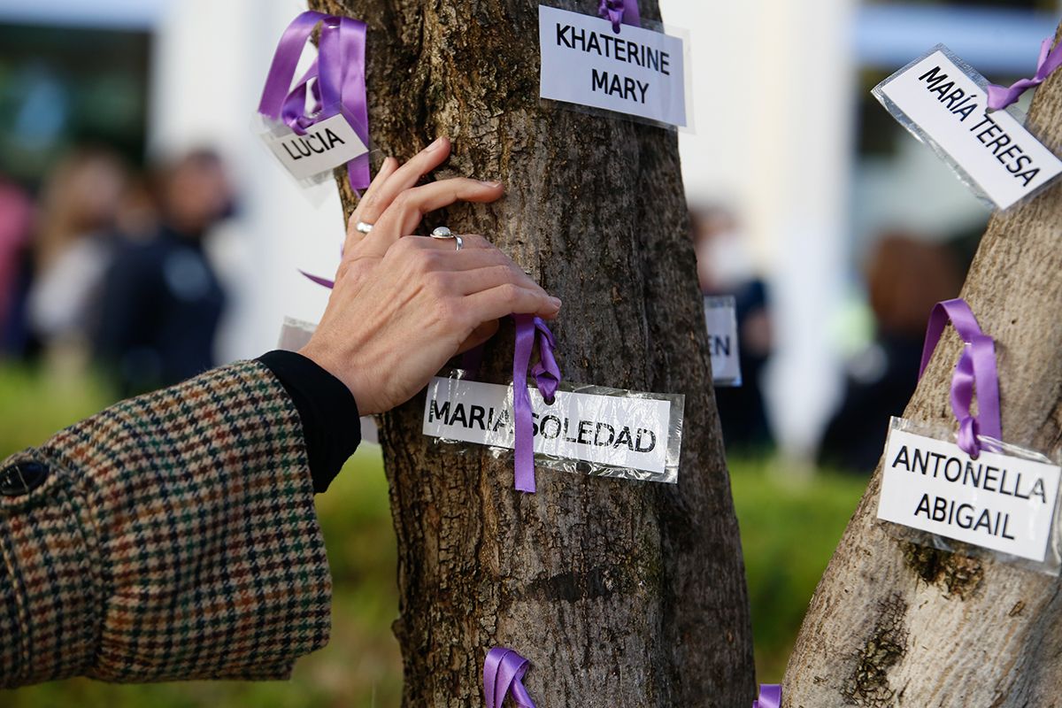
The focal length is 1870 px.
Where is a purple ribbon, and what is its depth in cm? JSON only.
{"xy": [322, 80], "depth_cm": 124.4}
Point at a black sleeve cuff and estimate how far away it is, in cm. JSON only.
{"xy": [319, 413], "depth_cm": 114.6}
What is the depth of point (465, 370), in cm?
120.4
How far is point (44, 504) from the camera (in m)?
1.078
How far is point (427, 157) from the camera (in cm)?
119.8
